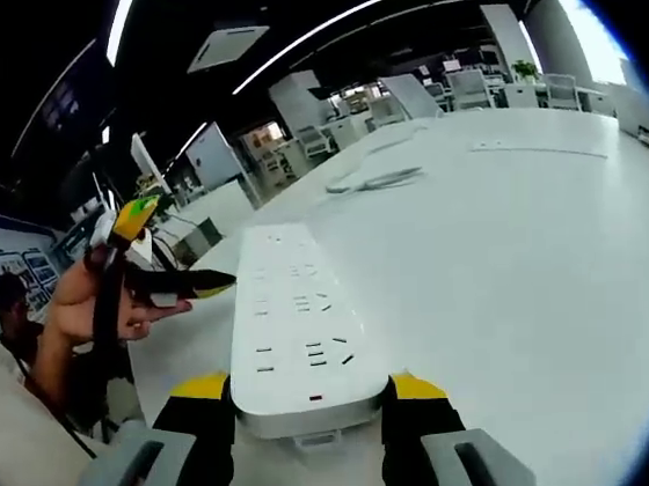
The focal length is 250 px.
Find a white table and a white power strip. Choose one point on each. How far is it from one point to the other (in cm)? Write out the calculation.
White table: pixel (518, 252), depth: about 13.7 cm
White power strip: pixel (307, 322), depth: about 13.3 cm
Offset in the image plane: about 16.9 cm
Depth offset = 13.7 - 13.3 = 0.4 cm
Straight-line distance = sqrt(offset in the image plane^2 + depth offset^2) = sqrt(16.9^2 + 0.4^2) = 16.9 cm
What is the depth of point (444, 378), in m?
0.105
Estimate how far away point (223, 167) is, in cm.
226.5
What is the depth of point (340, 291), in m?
0.162
